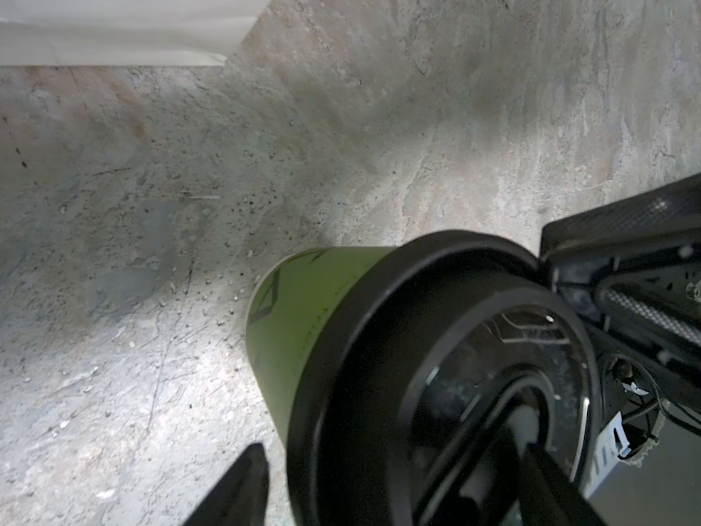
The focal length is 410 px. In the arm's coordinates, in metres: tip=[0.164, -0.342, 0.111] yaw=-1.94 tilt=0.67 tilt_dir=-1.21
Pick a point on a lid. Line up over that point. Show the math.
Lid: pixel (441, 390)
Spot straight below the gripper: (381, 467)
Offset right in the image ≈ 0.005 m
Offset up in the image ≈ 0.020 m
Image right, in the arm's axes = (cos(yaw), sin(yaw)) = (cos(-1.94), sin(-1.94)) = (-0.361, -0.933)
Image up, in the arm's axes = (-sin(yaw), cos(yaw)) = (0.933, -0.361)
Move = offset right × image right + offset up × image up = 0.005 × (-0.361, -0.933) + 0.020 × (0.933, -0.361) = (0.017, -0.012) m
New position = tip + move = (0.164, -0.342) + (0.017, -0.012) = (0.181, -0.354) m
Distance to move = √(0.017² + (-0.012)²) = 0.021 m
Already lined up (within 0.02 m)? 0.021 ≥ 0.02, so no
